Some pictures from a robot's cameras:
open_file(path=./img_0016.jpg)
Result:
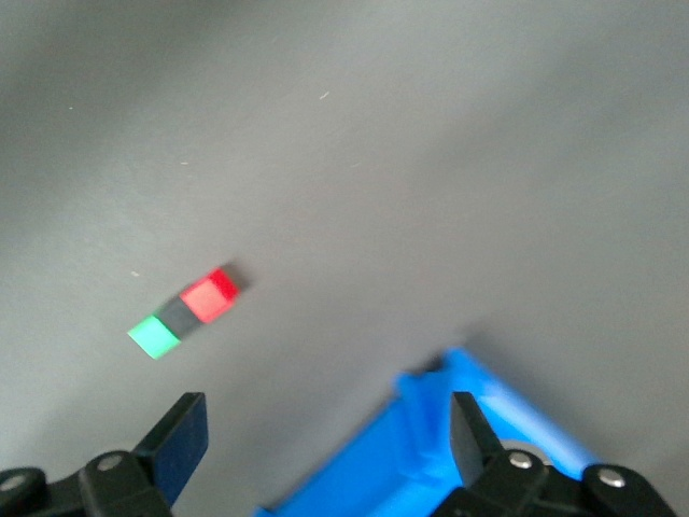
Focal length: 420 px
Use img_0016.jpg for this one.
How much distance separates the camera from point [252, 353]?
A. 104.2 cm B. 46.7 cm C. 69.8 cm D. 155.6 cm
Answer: B. 46.7 cm
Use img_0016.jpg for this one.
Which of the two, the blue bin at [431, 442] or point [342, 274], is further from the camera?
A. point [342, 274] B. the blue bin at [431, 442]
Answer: A. point [342, 274]
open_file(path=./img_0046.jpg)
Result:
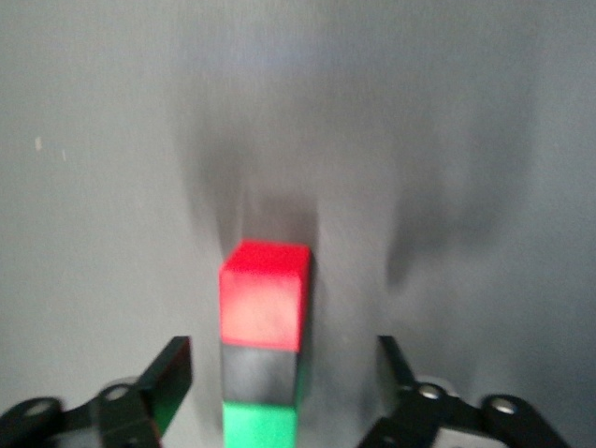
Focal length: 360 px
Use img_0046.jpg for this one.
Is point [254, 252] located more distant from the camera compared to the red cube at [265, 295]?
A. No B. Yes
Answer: B. Yes
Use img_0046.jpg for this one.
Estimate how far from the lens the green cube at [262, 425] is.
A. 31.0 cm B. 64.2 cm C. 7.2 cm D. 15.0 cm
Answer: D. 15.0 cm
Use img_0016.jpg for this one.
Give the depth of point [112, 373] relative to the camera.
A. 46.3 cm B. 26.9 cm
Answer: A. 46.3 cm
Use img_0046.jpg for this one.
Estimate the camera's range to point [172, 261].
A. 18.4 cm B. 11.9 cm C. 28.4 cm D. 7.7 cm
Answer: A. 18.4 cm
